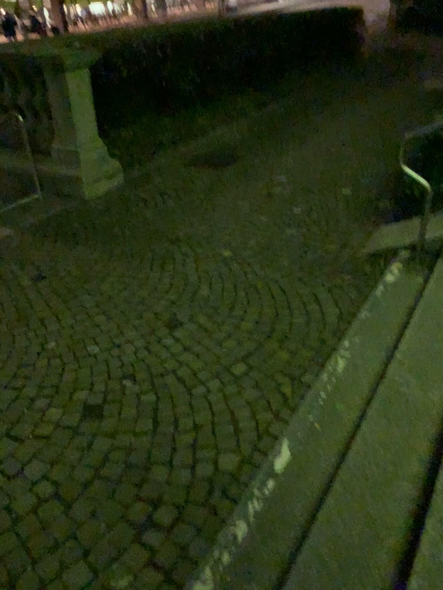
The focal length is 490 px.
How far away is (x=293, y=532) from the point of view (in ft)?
5.79

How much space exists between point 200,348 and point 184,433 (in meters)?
0.70

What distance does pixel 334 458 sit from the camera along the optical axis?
6.72 ft

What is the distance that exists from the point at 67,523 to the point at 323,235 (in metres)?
3.07

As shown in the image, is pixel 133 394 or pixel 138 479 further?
pixel 133 394

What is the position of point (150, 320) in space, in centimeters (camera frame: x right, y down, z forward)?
(-47, 21, 326)

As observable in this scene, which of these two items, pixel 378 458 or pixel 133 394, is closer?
pixel 378 458

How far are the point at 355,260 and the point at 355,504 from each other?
2.34 metres

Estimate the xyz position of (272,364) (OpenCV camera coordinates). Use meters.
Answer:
(0.30, 0.43, 2.80)

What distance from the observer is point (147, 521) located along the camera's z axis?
1.98 metres

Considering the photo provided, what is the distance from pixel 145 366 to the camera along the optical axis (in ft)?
9.35

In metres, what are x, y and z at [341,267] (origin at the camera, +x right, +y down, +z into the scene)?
(0.92, -0.16, 3.72)

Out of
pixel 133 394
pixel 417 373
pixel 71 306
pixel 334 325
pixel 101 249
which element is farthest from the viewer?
pixel 101 249

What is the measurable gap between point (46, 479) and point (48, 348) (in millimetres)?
1018

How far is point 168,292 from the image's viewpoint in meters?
3.55

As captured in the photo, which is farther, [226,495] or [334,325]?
[334,325]

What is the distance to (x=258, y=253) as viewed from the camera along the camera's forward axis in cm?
400

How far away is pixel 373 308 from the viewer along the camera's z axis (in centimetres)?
312

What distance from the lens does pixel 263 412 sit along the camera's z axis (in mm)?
2449

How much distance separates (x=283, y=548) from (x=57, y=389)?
5.04 feet

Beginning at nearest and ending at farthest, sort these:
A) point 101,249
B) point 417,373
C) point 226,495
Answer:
point 226,495 → point 417,373 → point 101,249

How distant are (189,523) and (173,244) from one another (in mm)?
2620

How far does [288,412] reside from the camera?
7.91 feet
